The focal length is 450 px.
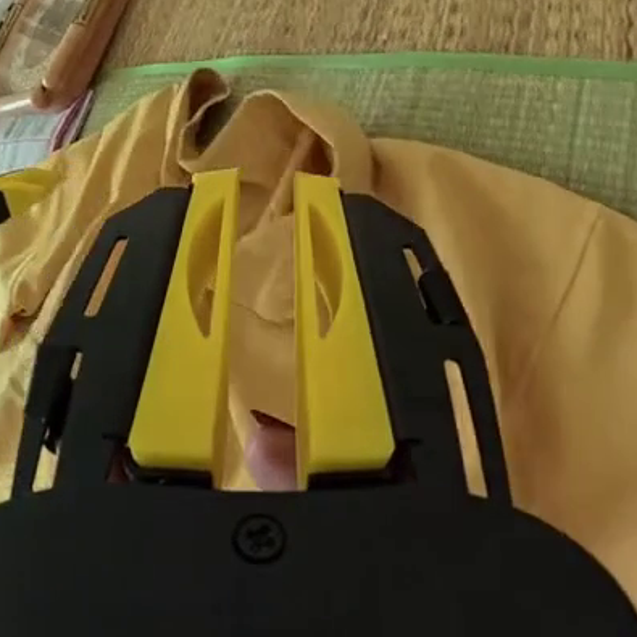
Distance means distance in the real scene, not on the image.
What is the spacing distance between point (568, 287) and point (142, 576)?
264 mm

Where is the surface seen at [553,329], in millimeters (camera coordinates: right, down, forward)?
(137, 13, 253)

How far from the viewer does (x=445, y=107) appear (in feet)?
0.954

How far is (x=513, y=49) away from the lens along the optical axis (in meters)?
0.271

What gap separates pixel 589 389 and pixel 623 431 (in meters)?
0.032

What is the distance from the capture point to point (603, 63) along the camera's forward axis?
9.39 inches

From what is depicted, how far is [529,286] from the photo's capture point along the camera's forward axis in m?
0.258

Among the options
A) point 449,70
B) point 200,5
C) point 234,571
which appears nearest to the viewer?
point 234,571

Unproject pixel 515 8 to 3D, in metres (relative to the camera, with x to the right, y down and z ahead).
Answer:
(0.156, -0.217, 0.268)

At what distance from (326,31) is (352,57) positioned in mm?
47

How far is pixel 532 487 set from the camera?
250 mm

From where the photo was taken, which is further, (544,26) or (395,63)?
(395,63)

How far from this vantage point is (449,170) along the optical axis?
27.2 centimetres

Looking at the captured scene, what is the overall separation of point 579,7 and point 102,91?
56.7 centimetres

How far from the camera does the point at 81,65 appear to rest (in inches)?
19.50

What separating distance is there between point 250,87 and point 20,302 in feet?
1.255

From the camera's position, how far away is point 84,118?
0.521 m

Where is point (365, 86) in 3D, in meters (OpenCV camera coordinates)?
(0.041, -0.180, 0.325)

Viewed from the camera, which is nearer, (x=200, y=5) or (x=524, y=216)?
(x=524, y=216)

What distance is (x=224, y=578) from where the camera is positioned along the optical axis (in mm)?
51

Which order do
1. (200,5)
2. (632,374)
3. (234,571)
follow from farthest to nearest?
(200,5) > (632,374) > (234,571)

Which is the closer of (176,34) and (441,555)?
(441,555)

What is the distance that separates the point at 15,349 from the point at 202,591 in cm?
58.2
